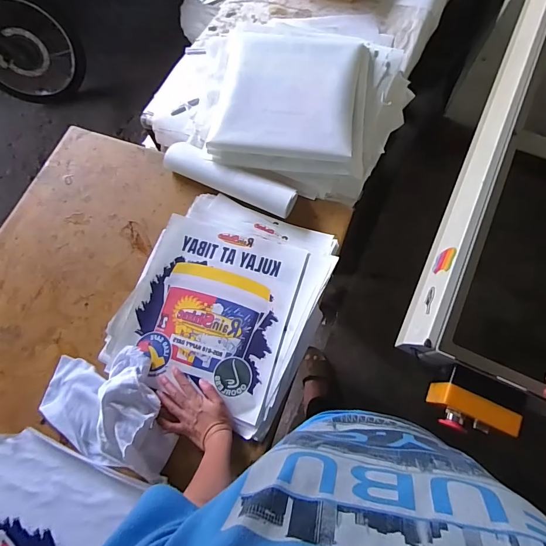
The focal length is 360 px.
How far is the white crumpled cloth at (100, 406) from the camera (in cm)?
65.1
